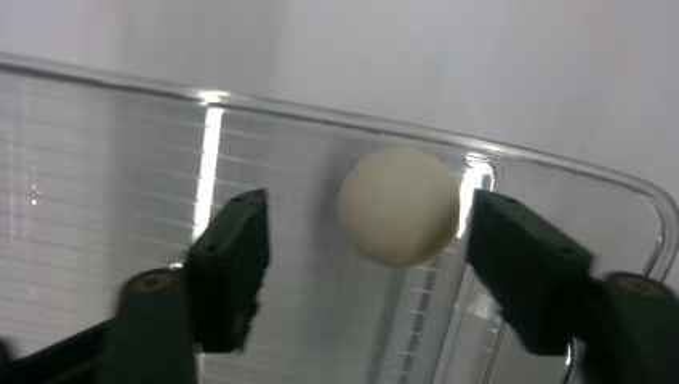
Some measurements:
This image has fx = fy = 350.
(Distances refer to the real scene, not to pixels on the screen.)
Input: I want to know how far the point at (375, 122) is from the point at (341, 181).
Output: 2.8 cm
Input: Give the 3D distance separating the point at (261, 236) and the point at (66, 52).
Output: 12.5 cm
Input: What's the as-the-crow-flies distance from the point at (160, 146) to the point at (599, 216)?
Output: 19.1 cm
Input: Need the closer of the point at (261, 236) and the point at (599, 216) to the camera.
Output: the point at (261, 236)
